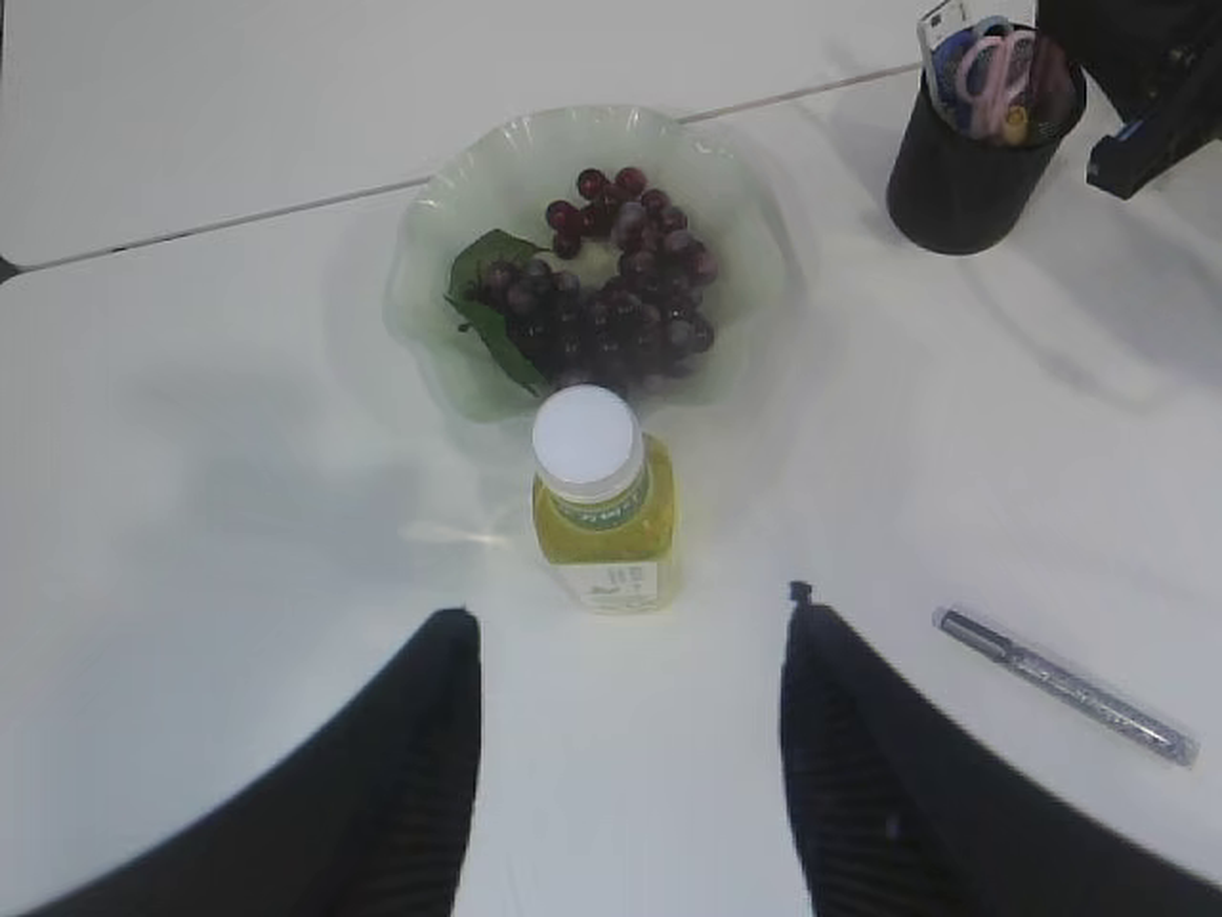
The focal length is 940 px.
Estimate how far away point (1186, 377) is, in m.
0.53
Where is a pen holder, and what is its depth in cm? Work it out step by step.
Pixel: (961, 190)
Opposite edges: (908, 127), (1042, 170)
Size in pixels = √((1042 − 908)² + (170 − 127)²) = 141 px
Real size ≈ 7.4 cm
Depth = focal length × real size ÷ size in pixels = 940 × 7.4 ÷ 141 = 49.3 cm
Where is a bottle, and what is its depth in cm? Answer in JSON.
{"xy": [604, 482], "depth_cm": 33.1}
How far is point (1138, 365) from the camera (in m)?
0.54
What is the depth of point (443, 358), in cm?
53.4
